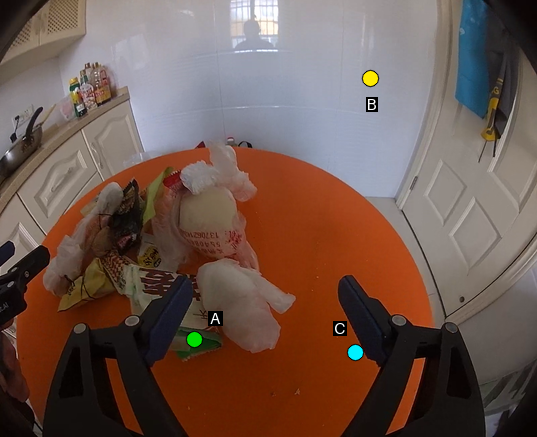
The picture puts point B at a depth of 79.7 cm.
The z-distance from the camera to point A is 12.8 cm.
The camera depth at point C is 13.4 cm.
